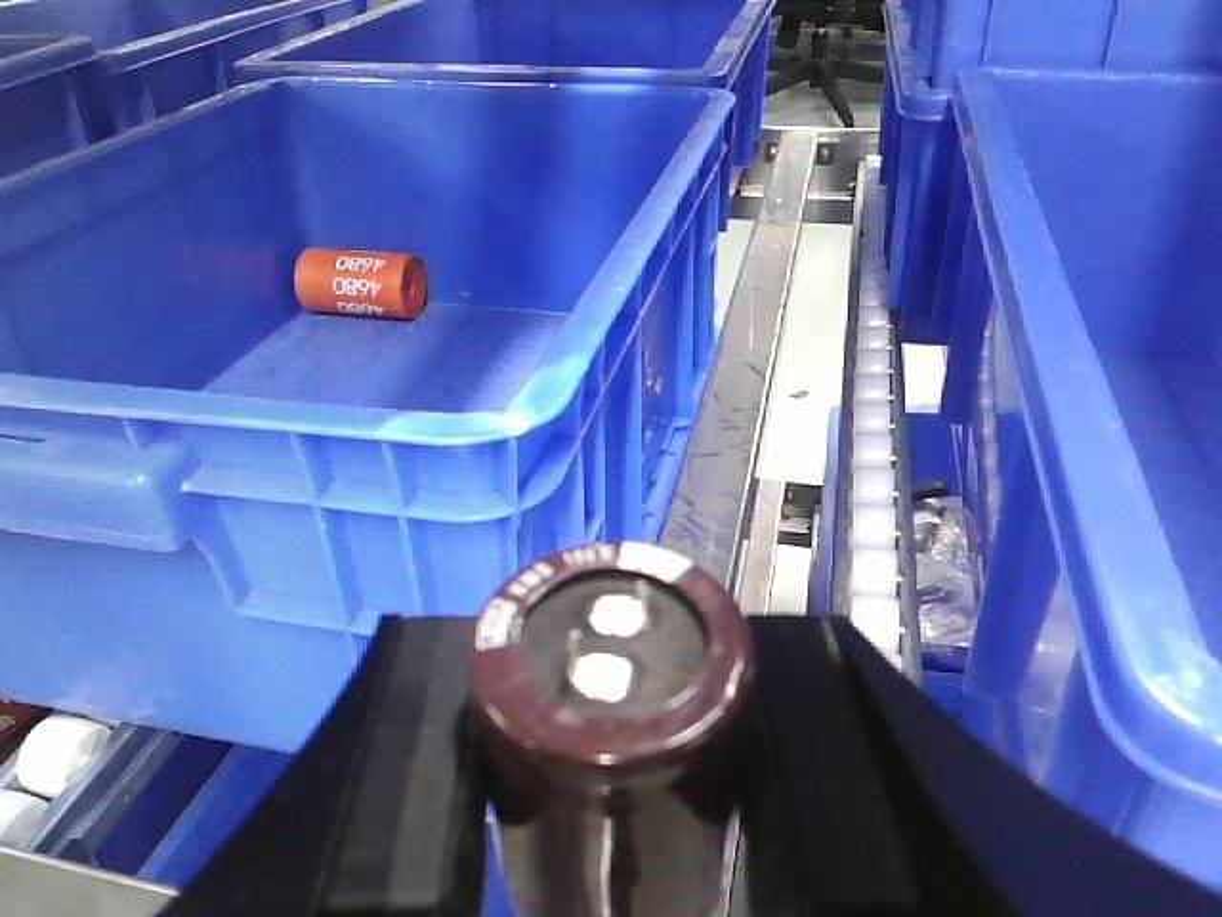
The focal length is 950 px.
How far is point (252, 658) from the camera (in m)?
0.324
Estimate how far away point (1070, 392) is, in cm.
24.4
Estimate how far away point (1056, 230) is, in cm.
57.8
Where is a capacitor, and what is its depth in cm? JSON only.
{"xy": [611, 661], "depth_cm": 9.4}
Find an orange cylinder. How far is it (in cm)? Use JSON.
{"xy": [363, 285], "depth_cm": 67.1}
